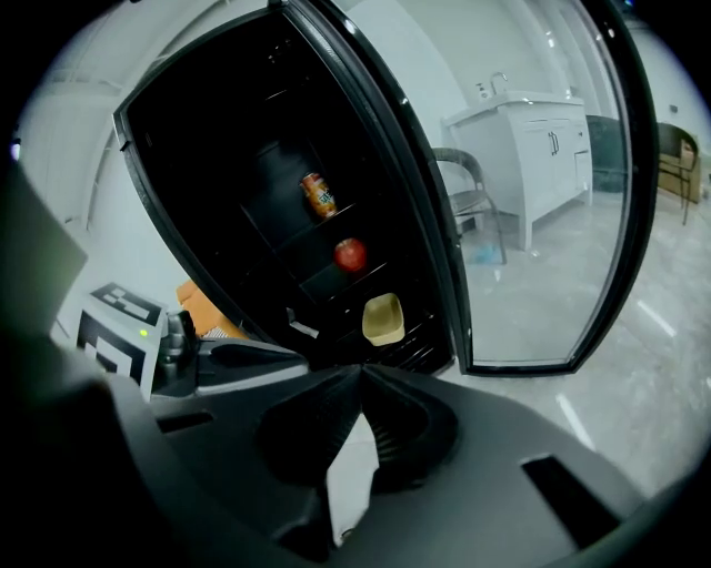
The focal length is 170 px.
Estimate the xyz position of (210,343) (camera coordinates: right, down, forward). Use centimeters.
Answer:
(-14.3, 6.0, 12.4)

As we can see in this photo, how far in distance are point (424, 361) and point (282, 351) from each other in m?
0.495

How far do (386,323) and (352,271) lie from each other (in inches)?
7.56

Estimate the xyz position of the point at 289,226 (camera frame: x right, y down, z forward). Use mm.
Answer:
(-216, -168, 480)

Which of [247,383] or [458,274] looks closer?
[247,383]

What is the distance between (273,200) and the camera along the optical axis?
44.0 centimetres

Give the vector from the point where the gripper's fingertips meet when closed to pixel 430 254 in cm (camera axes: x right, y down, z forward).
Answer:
(11.8, -9.5, 14.4)

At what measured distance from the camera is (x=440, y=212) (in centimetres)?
21.2

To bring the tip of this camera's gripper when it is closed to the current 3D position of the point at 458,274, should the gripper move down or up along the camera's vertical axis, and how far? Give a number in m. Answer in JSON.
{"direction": "up", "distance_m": 0.065}

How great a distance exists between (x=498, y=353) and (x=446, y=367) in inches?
7.53

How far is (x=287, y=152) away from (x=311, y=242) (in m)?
0.284

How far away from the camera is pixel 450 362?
507mm

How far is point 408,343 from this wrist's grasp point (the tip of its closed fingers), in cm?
43.8

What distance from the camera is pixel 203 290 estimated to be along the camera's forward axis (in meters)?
0.205

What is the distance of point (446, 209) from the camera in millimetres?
209

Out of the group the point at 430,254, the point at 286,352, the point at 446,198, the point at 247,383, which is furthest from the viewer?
the point at 430,254

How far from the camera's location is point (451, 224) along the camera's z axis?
0.726ft

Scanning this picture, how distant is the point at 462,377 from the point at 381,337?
0.350 m

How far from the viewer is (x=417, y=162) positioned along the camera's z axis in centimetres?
17.9

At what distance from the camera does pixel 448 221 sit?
0.218 m

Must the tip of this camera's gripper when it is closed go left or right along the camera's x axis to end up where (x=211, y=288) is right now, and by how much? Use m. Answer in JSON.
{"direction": "left", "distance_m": 0.221}

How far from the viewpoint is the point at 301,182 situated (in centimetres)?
36.0

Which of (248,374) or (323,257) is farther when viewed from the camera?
(323,257)

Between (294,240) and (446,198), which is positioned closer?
(446,198)

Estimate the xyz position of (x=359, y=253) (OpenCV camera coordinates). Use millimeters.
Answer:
(-1, -63, 377)

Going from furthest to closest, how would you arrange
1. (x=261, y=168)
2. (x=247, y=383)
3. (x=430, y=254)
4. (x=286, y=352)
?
(x=261, y=168) > (x=430, y=254) > (x=286, y=352) > (x=247, y=383)

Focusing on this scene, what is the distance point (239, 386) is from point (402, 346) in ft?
1.540
